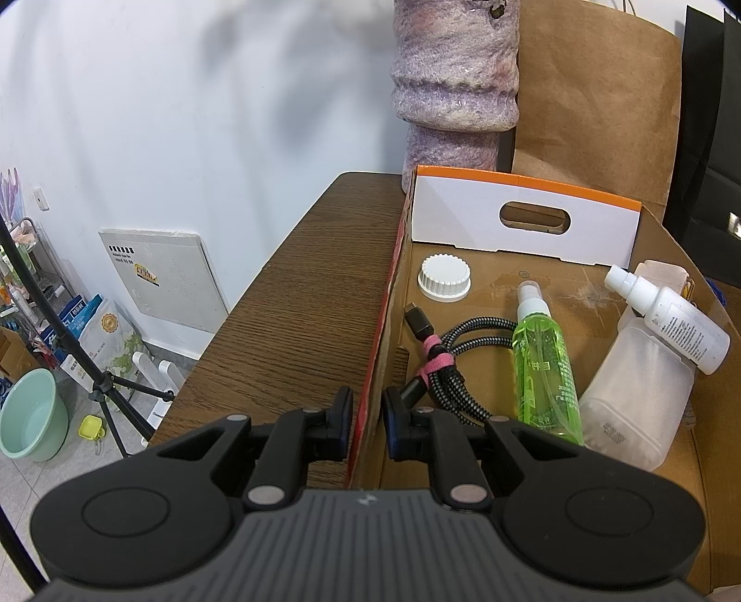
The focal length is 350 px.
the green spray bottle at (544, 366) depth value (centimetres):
16.7
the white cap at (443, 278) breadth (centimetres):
3.9
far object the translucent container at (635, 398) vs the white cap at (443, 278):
white cap
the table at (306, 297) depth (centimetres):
26.4
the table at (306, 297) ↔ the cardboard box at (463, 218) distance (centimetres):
14.6
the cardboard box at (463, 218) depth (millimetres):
280
